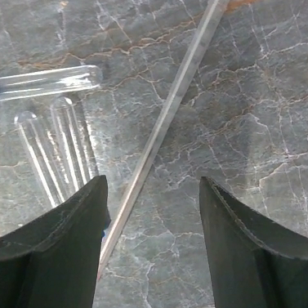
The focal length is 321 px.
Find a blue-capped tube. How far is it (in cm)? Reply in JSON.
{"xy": [27, 84], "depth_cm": 18.0}
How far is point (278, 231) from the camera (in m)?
0.08
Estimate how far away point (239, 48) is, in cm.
16.3
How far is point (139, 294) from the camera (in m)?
0.20
